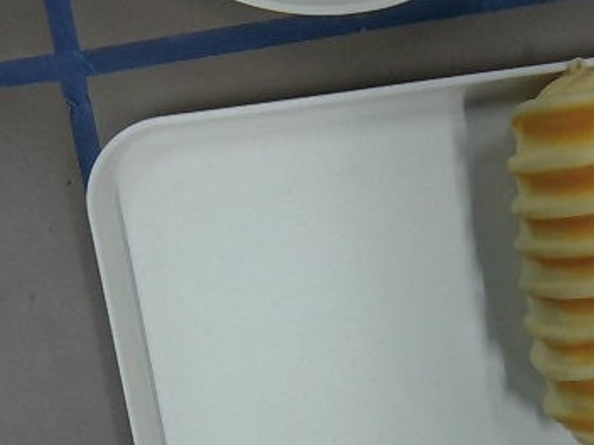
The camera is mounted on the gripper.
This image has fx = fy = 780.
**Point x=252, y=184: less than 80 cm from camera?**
yes

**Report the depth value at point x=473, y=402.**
34.2 cm

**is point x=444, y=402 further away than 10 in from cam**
yes

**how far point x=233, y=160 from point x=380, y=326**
9.4 cm

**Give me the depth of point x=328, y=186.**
32.5 cm

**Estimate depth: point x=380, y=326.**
33.6 cm

